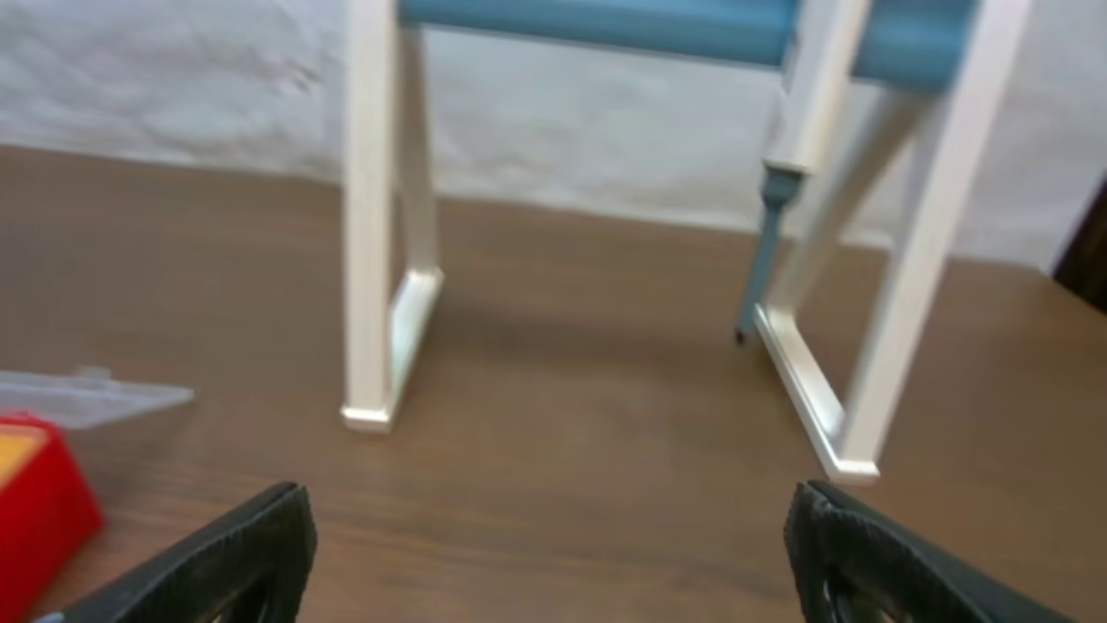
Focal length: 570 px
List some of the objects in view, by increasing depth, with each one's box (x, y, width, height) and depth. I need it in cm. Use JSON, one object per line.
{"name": "white frame stand", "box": [342, 0, 101, 433], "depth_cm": 26.3}
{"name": "white frame stand", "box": [756, 0, 275, 483], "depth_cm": 26.7}
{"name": "clear plastic piece", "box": [0, 367, 194, 62], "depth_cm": 31.1}

